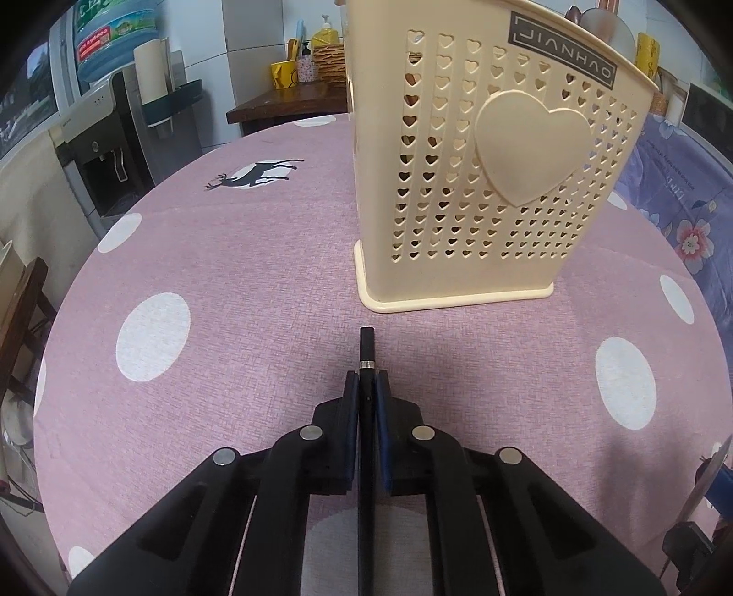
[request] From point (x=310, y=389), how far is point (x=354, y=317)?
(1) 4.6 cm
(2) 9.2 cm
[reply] 1
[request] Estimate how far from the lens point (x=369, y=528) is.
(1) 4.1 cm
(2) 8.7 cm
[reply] 2
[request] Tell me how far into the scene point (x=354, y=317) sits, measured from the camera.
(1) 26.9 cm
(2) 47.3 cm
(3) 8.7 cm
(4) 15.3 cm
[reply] 4
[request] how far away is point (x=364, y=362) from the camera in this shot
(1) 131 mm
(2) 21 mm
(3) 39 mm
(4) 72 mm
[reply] 1
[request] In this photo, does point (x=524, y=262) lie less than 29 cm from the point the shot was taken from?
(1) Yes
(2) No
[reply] 1
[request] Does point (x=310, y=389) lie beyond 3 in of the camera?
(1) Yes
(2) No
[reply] 1
